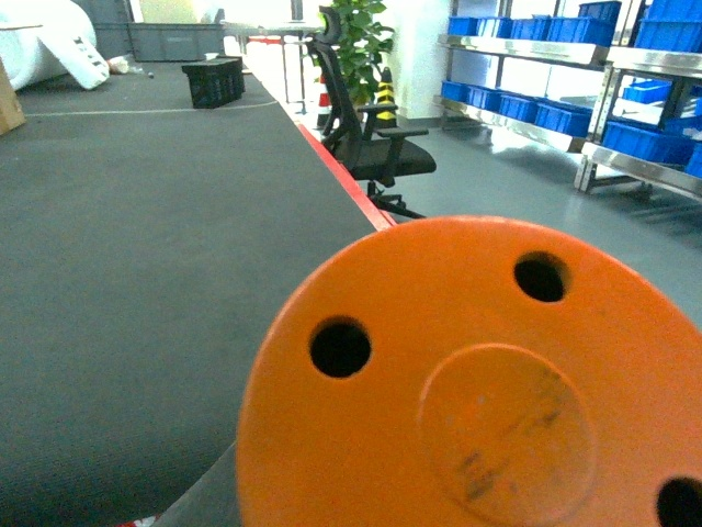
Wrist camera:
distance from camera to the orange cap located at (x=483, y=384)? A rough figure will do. I'd estimate 65 mm.
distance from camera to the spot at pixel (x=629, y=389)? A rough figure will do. I'd estimate 63 mm.
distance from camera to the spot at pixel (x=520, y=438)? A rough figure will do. I'd estimate 62 mm.
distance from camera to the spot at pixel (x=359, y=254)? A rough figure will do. I'd estimate 75 mm.
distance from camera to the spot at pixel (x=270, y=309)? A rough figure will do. I'd estimate 494 mm.
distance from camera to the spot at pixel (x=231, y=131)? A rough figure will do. I'd estimate 1208 mm.
